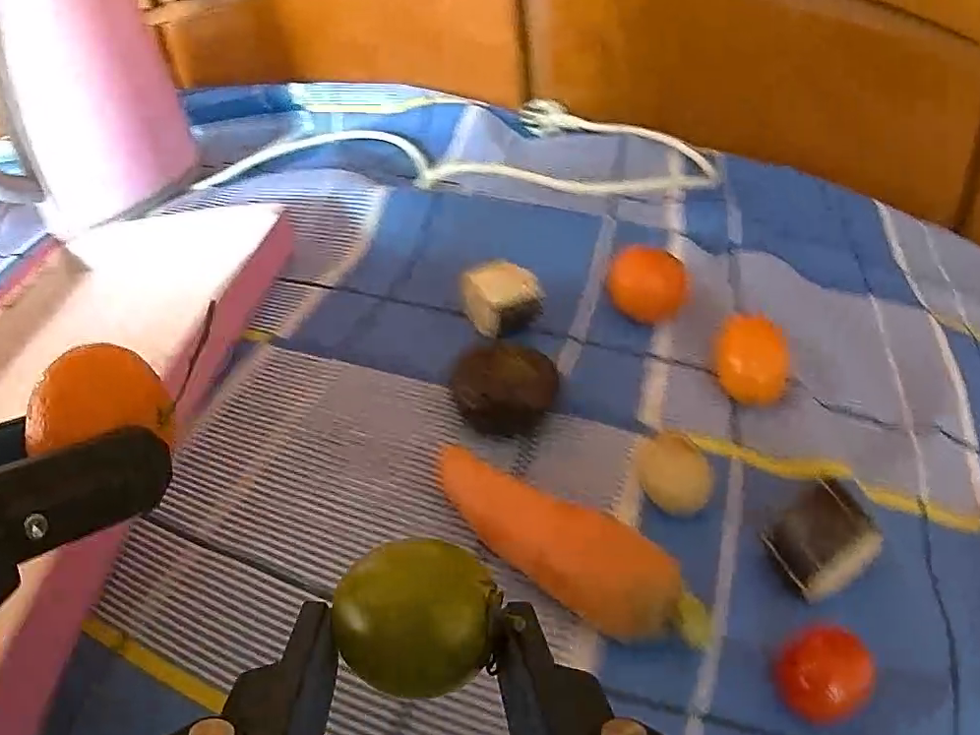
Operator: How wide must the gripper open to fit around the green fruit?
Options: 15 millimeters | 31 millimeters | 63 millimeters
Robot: 31 millimeters
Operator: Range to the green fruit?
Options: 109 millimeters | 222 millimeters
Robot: 109 millimeters
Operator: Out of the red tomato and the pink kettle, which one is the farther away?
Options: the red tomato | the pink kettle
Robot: the pink kettle
